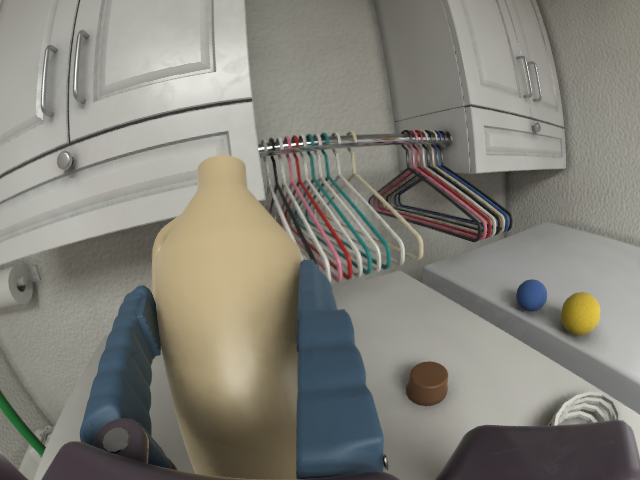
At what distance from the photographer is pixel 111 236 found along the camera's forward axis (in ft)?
1.89

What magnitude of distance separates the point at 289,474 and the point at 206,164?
0.749 feet

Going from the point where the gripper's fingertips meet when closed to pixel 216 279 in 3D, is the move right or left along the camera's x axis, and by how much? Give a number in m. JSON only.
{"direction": "left", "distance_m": 0.044}

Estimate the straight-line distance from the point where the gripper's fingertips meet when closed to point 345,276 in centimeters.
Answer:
16.6

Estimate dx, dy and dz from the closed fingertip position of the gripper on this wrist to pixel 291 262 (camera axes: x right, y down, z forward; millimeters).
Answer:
(-6, -17, -17)

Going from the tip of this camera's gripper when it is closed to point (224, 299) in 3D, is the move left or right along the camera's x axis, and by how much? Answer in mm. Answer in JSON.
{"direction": "left", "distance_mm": 39}

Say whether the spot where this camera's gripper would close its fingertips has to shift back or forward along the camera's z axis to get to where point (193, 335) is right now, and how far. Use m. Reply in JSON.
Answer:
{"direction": "back", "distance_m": 0.061}

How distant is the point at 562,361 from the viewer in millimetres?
262

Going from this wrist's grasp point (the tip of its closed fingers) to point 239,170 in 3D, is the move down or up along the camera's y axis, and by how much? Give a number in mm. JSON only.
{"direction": "up", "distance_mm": 88}

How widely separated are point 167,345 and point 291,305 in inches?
3.23

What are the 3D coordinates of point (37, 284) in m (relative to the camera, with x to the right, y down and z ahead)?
(-0.885, 0.139, 0.502)

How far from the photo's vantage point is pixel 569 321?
0.26m

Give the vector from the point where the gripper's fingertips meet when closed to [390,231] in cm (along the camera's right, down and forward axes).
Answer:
(11.2, -4.3, 18.1)

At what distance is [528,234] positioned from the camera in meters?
0.69

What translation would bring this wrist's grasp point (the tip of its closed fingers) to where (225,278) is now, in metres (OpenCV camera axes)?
(-0.039, -0.010, -0.050)

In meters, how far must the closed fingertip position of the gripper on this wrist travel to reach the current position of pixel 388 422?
0.18

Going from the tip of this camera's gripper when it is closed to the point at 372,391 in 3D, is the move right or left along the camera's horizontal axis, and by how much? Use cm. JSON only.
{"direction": "right", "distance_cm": 7.4}

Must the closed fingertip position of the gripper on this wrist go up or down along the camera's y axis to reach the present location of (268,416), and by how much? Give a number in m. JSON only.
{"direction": "down", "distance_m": 0.065}

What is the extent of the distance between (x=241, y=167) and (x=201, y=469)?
0.23 m

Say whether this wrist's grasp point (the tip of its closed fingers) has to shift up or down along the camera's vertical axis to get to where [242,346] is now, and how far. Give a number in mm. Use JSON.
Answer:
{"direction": "down", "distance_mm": 25}
